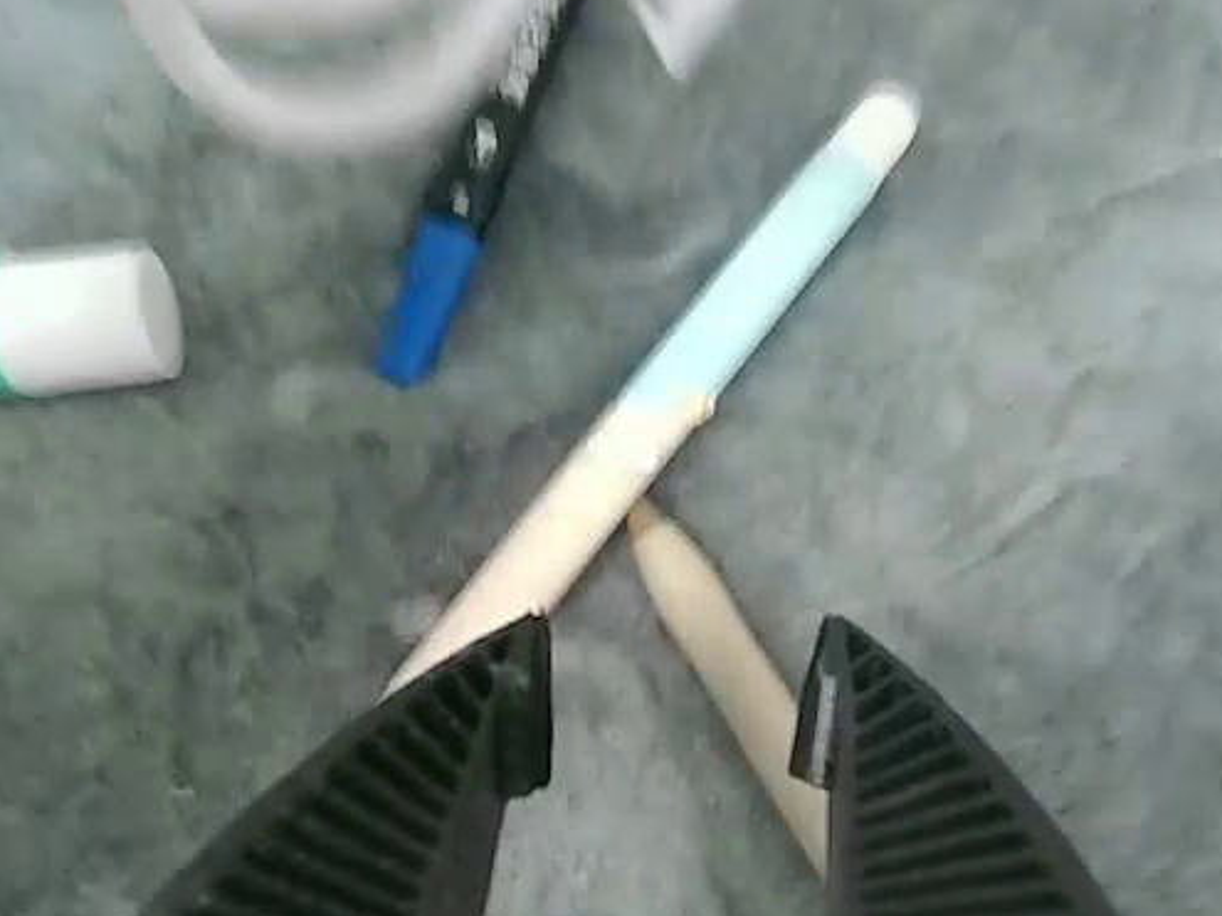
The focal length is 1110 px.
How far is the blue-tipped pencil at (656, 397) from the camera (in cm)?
18.0
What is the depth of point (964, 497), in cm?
18.7
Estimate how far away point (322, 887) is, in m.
0.09
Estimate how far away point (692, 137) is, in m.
0.19
